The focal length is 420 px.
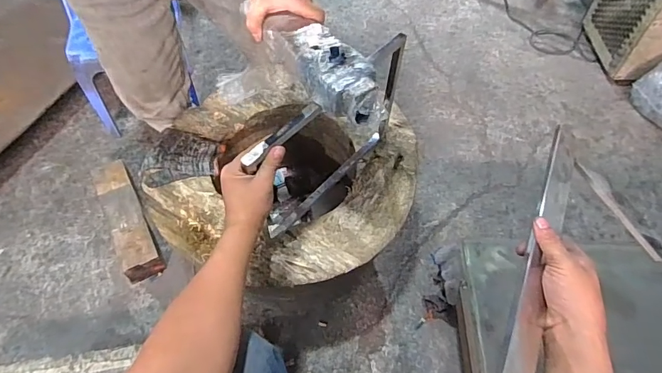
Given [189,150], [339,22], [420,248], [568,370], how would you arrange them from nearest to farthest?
[568,370]
[189,150]
[420,248]
[339,22]

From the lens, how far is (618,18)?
1.48 m

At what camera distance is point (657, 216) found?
4.054 feet

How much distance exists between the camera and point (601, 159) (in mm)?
1348

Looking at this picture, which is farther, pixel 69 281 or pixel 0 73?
pixel 0 73

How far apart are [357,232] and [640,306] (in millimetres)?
616

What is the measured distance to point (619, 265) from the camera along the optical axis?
92.7 centimetres

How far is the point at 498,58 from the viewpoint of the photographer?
1.62 m

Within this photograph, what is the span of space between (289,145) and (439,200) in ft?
1.58

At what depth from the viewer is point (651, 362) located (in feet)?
2.64

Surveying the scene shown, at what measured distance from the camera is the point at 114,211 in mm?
1135

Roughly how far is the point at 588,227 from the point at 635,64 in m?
0.65

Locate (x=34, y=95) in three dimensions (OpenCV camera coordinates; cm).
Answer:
(-90.1, -27.7, 127.9)

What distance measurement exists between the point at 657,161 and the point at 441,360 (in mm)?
972

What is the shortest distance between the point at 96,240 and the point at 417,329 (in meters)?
0.91

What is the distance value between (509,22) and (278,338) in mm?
1533

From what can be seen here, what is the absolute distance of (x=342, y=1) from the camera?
72.58 inches

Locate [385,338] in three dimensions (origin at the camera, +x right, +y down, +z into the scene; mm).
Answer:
(134, 375, 1041)

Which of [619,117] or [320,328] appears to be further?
[619,117]

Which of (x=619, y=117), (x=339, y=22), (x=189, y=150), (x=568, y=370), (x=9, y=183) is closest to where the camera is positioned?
(x=568, y=370)

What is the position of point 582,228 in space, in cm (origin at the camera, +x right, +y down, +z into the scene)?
(71.8, 11.9, 120.2)

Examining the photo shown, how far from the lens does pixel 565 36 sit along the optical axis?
1.68 meters
